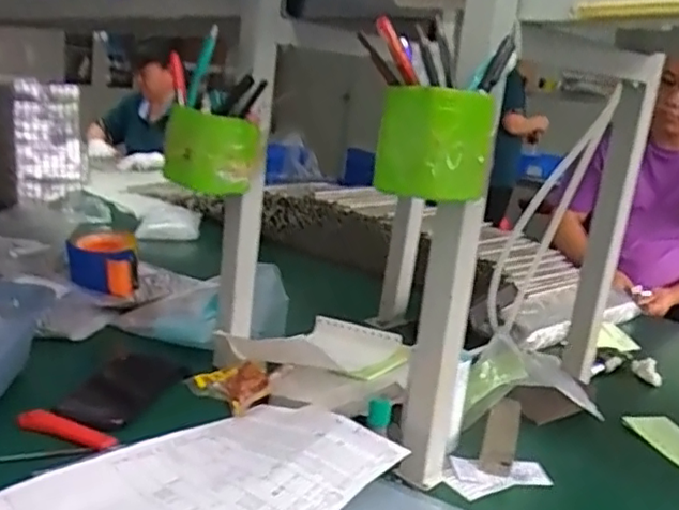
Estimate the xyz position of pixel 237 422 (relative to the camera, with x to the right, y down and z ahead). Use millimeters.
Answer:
(-110, 179, 722)

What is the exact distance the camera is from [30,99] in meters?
1.774

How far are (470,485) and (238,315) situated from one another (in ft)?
1.123

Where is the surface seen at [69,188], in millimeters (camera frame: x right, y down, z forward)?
(-757, -187, 1887)

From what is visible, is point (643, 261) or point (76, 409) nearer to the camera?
point (76, 409)

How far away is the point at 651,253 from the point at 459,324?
61.69 inches

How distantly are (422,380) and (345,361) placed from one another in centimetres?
30.8

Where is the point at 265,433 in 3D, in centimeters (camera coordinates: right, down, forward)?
(-7.6, 18.3, 69.0)

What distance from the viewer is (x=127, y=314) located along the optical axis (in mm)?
989

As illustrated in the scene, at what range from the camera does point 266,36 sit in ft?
2.389

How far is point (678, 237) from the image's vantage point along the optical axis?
1.958 metres

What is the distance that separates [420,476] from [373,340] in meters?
0.325

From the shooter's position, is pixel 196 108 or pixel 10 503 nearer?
pixel 10 503

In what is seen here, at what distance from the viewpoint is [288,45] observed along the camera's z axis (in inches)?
31.11

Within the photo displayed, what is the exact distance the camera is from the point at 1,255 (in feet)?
3.631

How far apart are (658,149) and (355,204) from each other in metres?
1.045

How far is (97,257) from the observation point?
40.53 inches

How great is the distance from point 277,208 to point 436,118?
3.596ft

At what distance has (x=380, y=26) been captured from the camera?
20.26 inches

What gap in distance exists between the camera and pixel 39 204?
68.68 inches

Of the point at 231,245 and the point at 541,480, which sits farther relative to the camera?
the point at 231,245

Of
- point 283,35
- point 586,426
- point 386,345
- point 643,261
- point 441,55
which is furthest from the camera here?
point 643,261

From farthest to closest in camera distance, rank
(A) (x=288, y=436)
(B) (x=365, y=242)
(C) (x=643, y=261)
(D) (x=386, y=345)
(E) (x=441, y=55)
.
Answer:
(C) (x=643, y=261), (B) (x=365, y=242), (D) (x=386, y=345), (A) (x=288, y=436), (E) (x=441, y=55)
